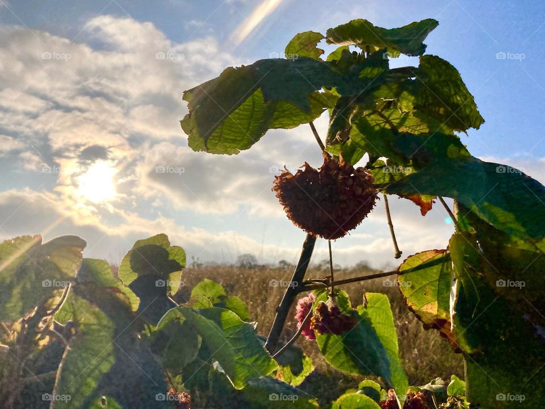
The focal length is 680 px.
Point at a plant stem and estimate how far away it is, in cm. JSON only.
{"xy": [290, 294], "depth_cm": 74.1}
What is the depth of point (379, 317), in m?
0.845
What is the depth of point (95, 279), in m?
0.654
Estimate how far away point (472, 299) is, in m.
0.666
